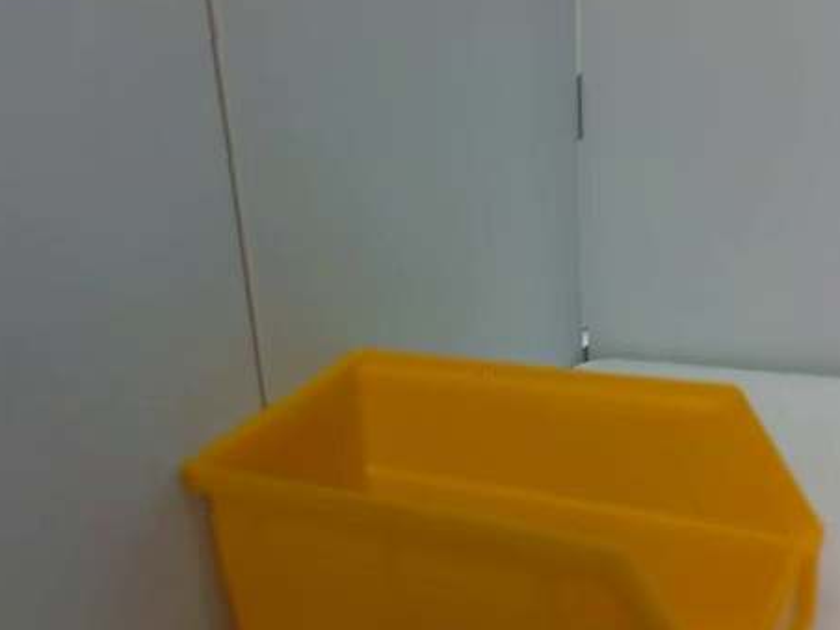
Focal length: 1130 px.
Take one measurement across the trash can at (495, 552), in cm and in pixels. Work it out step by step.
Real size ≈ 25.4 cm
Endpoints: (187, 485), (813, 621)
Size in pixels = sqrt((813 - 187)^2 + (621 - 485)^2) = 641 px
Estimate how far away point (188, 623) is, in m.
0.47
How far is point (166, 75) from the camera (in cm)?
42.3
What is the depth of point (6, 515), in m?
0.38
